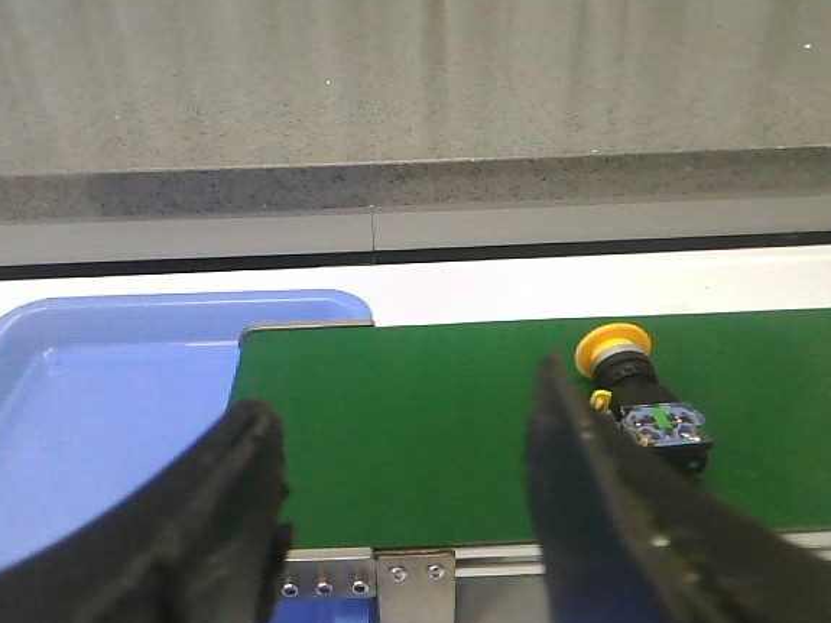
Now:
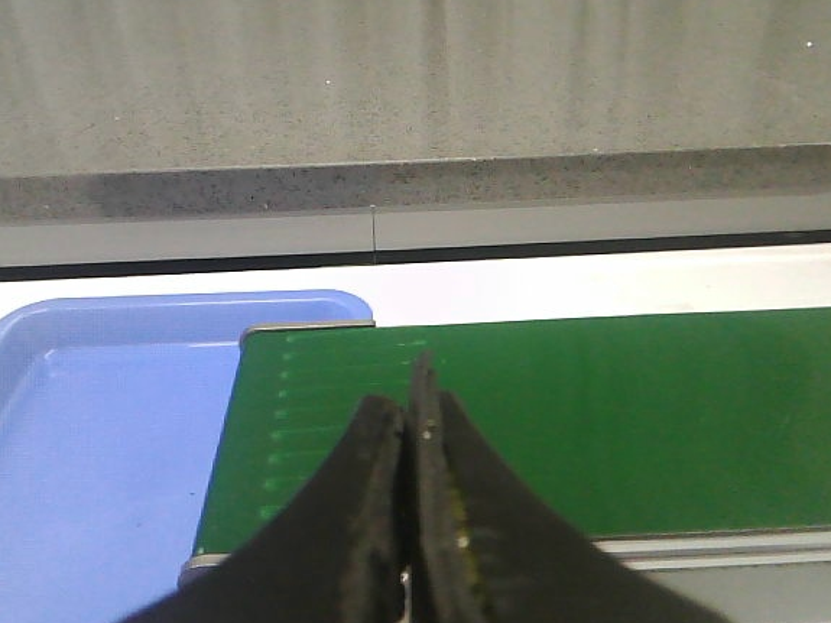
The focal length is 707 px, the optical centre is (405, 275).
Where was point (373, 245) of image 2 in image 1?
[372, 244]
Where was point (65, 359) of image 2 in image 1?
[64, 358]
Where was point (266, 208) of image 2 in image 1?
[265, 208]
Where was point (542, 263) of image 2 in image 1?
[541, 264]
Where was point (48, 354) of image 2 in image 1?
[47, 353]
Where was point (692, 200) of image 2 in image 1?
[691, 201]
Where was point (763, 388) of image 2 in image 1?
[762, 388]
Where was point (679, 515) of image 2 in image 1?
hidden
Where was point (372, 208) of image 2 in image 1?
[371, 208]
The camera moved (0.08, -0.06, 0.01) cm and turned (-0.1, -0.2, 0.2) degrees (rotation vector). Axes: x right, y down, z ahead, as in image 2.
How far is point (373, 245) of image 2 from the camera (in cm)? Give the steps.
Match in image 1: (372, 244)
Lens distortion: small
Corrected for the turn = (372, 244) rotated by (0.1, 0.2, -0.2) degrees = (374, 243)
Shift in y = 243 − 245 = -2 px, too small to triangulate
Depth ≈ 60.3 cm
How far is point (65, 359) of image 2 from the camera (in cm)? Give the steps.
Match in image 1: (64, 358)
Lens distortion: small
Corrected for the turn = (64, 358) rotated by (0.1, 0.2, -0.2) degrees = (67, 358)
Shift in x = 67 − 65 = 2 px, too small to triangulate
Depth ≈ 50.5 cm
